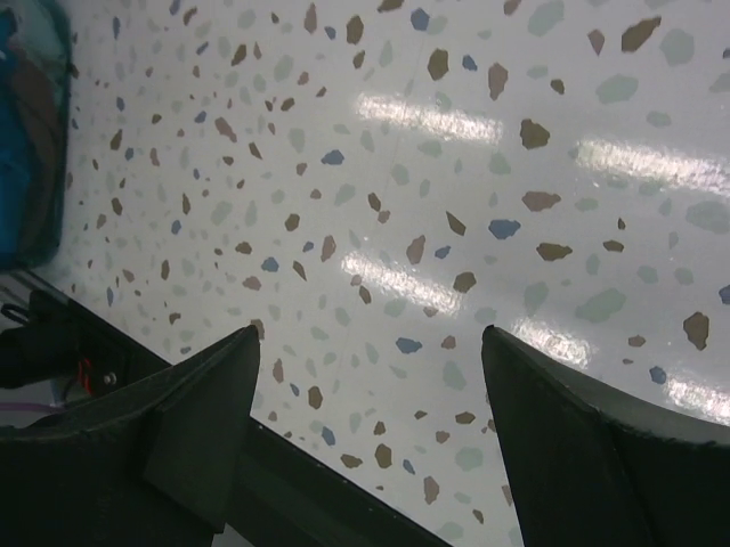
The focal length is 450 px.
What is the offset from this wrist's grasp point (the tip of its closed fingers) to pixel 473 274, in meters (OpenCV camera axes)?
(0.065, -0.022, 0.137)

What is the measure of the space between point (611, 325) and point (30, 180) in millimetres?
569

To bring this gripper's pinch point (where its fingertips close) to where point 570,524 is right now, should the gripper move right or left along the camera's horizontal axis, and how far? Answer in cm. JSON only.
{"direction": "right", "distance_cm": 3.8}

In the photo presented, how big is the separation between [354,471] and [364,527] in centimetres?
4.4

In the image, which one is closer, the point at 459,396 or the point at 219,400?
the point at 219,400

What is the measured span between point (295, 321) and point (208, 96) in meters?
0.211

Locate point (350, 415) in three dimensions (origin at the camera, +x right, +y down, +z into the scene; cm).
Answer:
(-1.8, 10.3, 34.4)

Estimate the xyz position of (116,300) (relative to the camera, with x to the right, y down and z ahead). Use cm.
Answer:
(-27.8, 2.1, 48.1)

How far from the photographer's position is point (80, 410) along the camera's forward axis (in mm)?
79

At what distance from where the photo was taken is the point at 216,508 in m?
0.106

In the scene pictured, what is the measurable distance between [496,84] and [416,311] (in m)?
0.151

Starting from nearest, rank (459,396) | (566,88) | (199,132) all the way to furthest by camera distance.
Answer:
(566,88) → (459,396) → (199,132)

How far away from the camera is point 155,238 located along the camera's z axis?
0.439m

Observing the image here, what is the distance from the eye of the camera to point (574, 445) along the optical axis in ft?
0.263

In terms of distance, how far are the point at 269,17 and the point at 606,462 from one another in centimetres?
38.1

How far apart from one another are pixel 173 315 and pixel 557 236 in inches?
13.97

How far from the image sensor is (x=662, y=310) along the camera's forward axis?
237 millimetres

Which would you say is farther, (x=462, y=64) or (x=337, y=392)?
(x=337, y=392)

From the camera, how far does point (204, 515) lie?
0.326 feet

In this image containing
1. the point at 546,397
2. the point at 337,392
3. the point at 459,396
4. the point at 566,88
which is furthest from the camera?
the point at 337,392

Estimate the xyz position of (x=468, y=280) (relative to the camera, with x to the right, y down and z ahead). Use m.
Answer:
(0.060, 0.000, 0.289)

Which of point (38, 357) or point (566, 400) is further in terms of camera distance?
point (38, 357)

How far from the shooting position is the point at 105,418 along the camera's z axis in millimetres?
71

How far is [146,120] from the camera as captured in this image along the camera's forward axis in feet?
1.409

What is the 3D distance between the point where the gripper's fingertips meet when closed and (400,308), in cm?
16.6

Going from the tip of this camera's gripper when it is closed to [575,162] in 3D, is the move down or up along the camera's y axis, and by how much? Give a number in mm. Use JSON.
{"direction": "up", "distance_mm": 85}

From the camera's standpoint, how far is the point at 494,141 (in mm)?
272
